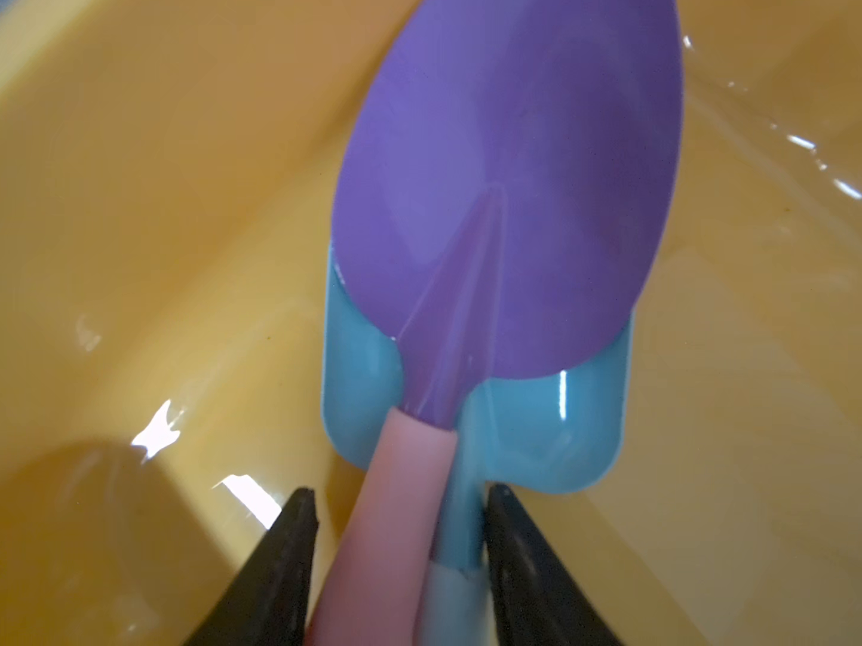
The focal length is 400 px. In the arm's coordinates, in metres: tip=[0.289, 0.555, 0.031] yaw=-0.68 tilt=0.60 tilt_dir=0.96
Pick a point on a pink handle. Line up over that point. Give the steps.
Pink handle: pixel (370, 597)
Spot straight below the gripper: (414, 513)
Error right in the picture ~ -0.006 m
Error up in the picture ~ -0.005 m
Picture right, in the arm's axes = (cos(yaw), sin(yaw)) = (cos(-0.68), sin(-0.68)) = (0.778, -0.629)
Picture up, in the arm's axes = (-sin(yaw), cos(yaw)) = (0.629, 0.778)
Move = error right * picture right + error up * picture up = -0.006 * (0.778, -0.629) + (-0.005) * (0.629, 0.778) = (-0.008, 0.000) m
Target = tip + move = (0.289, 0.555) + (-0.008, 0.000) = (0.281, 0.555) m
Length of the move = sqrt((-0.008)**2 + 0.000**2) = 0.008 m
Lined up before the move (within 0.02 m)? 0.008 < 0.02, so yes
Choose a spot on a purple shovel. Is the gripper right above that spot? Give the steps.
Purple shovel: pixel (505, 187)
Spot straight below the gripper: (414, 513)
Error right in the picture ~ 0.021 m
Error up in the picture ~ 0.070 m
Picture right, in the arm's axes = (cos(yaw), sin(yaw)) = (cos(-0.68), sin(-0.68)) = (0.778, -0.629)
Picture up, in the arm's axes = (-sin(yaw), cos(yaw)) = (0.629, 0.778)
Move = error right * picture right + error up * picture up = 0.021 * (0.778, -0.629) + 0.070 * (0.629, 0.778) = (0.060, 0.041) m
Target = tip + move = (0.289, 0.555) + (0.060, 0.041) = (0.349, 0.596) m
Length of the move = sqrt(0.060**2 + 0.041**2) = 0.073 m
Lined up (within 0.02 m)? 0.073 >= 0.02, so no
